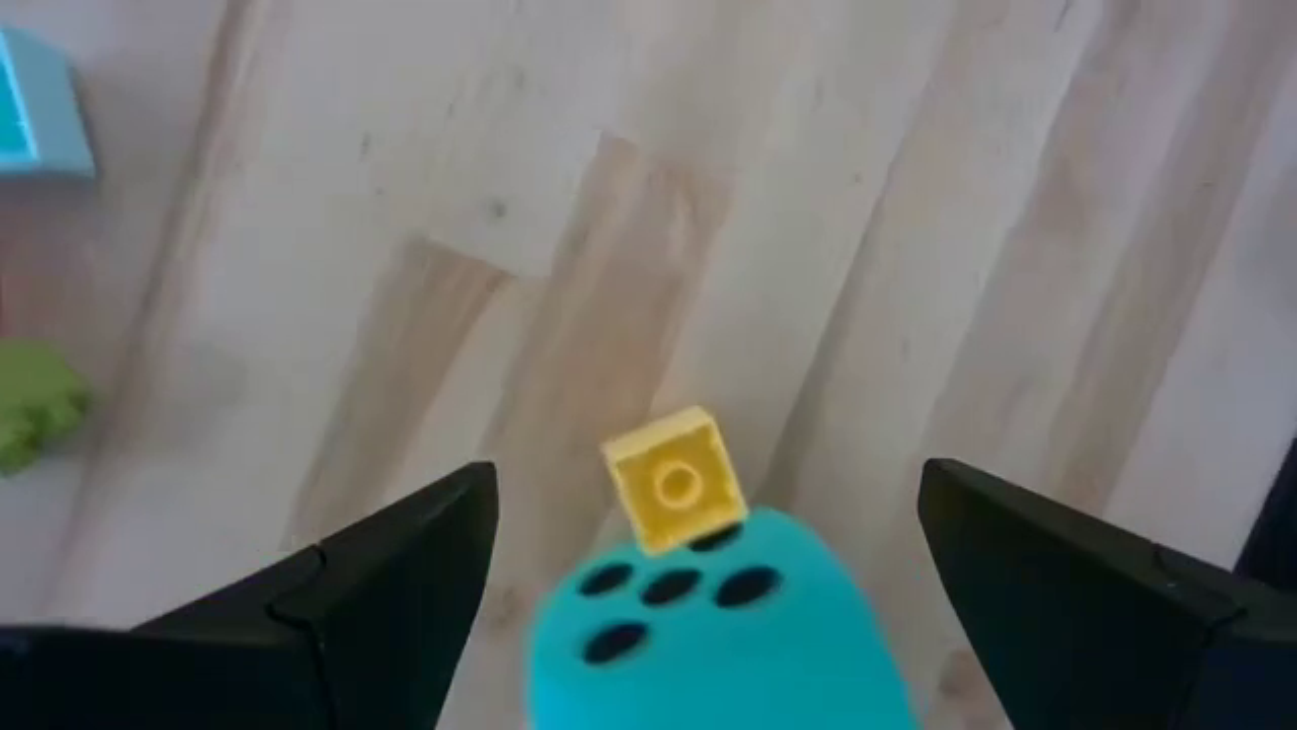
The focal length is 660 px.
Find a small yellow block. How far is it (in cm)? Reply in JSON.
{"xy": [673, 481], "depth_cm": 18.4}
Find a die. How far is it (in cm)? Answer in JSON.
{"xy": [698, 639], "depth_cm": 14.5}
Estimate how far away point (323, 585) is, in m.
0.065
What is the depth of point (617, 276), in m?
0.197
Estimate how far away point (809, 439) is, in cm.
21.2
